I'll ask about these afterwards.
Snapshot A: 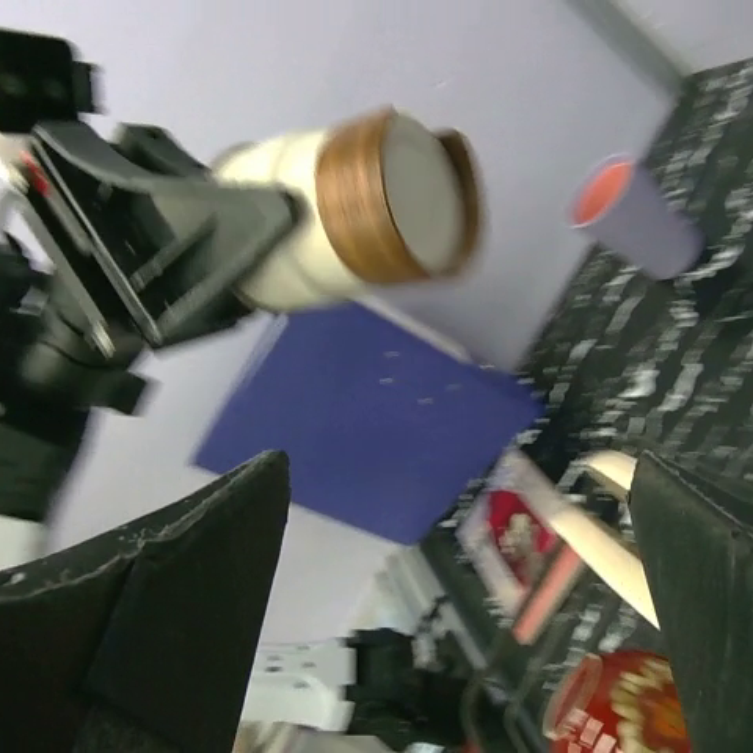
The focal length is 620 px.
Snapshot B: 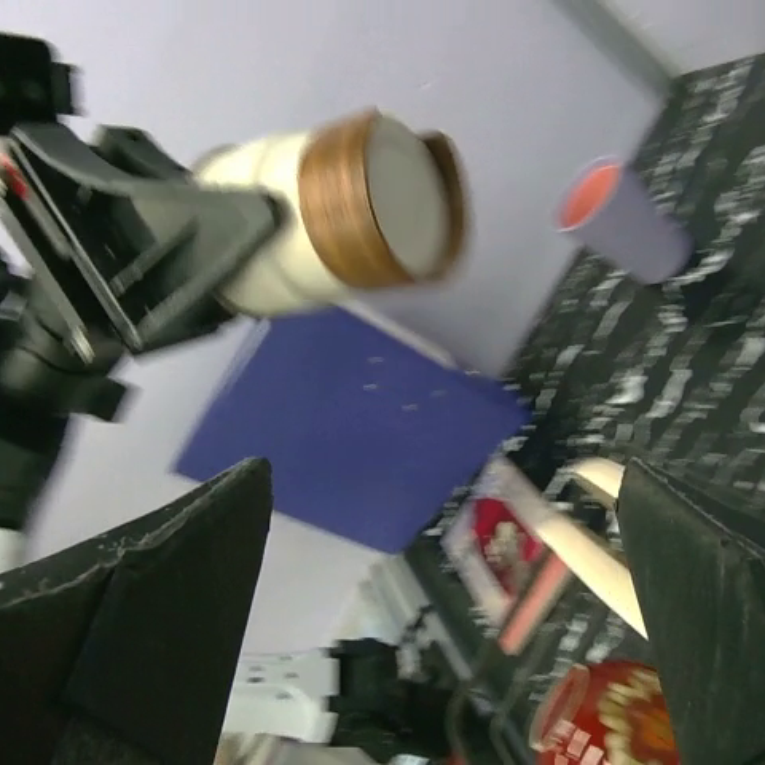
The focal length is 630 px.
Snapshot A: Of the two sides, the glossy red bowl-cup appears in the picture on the right.
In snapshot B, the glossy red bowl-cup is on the right.
